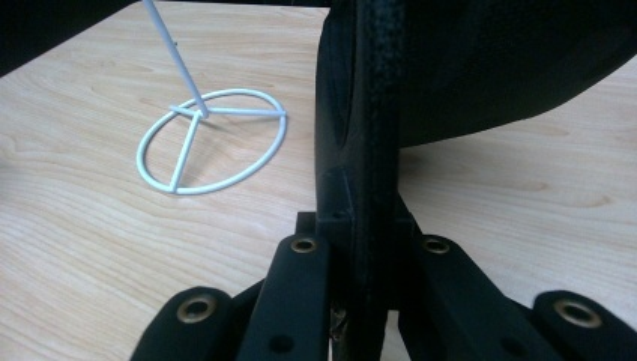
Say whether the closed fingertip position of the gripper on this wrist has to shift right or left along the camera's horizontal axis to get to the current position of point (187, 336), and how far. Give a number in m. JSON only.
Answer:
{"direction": "left", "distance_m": 0.030}

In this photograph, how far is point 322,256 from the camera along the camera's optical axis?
0.071 meters

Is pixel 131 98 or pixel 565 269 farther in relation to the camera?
pixel 131 98

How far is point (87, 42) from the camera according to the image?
0.498 metres

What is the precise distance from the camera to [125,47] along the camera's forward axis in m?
0.465

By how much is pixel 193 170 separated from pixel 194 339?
0.784 feet

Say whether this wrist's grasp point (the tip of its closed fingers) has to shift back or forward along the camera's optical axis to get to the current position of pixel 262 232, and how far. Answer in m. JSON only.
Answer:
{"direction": "forward", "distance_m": 0.110}

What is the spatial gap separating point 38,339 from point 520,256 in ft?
0.952

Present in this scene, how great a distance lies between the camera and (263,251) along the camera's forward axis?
0.697ft

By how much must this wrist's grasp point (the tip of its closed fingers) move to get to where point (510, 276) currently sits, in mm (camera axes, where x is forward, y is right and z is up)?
(69, 98, -47)

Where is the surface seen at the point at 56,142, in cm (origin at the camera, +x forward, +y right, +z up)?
(33.3, -26.9, 3.9)

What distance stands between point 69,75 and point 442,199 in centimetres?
48.7

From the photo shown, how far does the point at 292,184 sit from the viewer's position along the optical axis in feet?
0.810

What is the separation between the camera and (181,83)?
0.373 meters

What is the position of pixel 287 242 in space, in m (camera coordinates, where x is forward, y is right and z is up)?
(0.076, -0.007, -0.015)

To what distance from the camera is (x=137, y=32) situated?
0.498 metres

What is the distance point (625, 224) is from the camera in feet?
0.625

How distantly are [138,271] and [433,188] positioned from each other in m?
0.207

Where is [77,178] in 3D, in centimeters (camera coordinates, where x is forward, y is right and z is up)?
(28.9, -21.5, 0.2)

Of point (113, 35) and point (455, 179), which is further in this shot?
point (113, 35)

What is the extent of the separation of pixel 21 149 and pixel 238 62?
0.242 metres

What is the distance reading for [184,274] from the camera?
0.210 metres

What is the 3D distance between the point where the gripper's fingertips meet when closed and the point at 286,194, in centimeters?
13.3

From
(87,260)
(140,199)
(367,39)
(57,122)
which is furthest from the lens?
(57,122)

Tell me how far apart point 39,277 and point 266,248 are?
16.1 centimetres

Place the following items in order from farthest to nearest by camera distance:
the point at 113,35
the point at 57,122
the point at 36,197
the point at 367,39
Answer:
the point at 113,35
the point at 57,122
the point at 36,197
the point at 367,39

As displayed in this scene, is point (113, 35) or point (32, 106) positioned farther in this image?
point (113, 35)
